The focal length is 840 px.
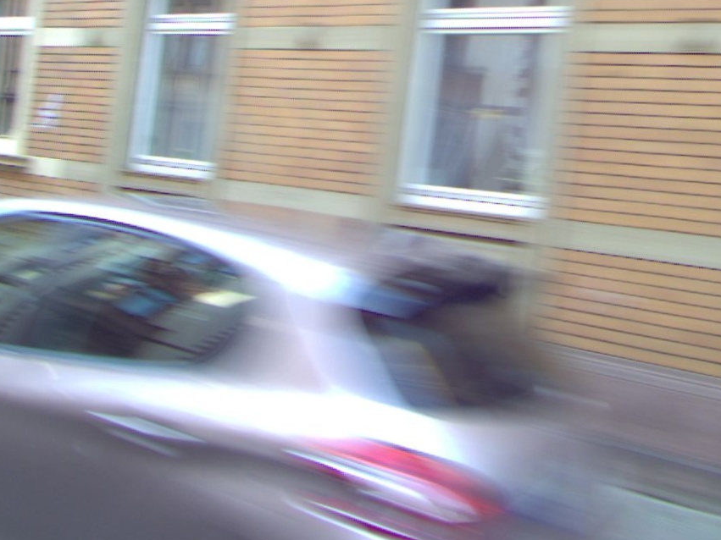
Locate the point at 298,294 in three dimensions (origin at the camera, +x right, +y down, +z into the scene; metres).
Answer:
(-0.17, 0.06, 2.31)

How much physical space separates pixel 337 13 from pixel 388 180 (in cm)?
140

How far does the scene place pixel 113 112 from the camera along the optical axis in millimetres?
8001

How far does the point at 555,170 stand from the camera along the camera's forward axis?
5515mm

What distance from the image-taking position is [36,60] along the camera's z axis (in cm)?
873

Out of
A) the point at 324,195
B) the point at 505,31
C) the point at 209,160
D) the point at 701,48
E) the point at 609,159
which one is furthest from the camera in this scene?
the point at 209,160

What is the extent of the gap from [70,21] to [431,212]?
4.56 meters

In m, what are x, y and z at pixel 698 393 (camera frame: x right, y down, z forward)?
(2.02, 0.71, 4.91)

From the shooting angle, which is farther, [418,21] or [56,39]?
[56,39]

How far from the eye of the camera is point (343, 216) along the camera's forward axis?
6.50 metres

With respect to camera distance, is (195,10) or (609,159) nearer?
(609,159)

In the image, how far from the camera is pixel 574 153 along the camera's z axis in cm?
545

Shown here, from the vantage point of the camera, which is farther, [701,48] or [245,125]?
[245,125]

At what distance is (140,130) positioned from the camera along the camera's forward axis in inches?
319

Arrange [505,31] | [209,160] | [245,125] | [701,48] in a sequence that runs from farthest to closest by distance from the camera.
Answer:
1. [209,160]
2. [245,125]
3. [505,31]
4. [701,48]

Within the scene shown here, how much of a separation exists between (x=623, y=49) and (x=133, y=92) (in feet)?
15.4

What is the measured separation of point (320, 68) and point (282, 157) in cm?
76

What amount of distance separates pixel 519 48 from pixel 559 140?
1.15 metres

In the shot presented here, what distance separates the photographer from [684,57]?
5098mm

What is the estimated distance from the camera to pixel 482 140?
6.47 m

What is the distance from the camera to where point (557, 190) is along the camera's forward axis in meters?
5.50

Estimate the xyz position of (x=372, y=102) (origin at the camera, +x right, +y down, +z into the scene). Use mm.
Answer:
(98, -1241, 6374)

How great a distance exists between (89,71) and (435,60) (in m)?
3.71
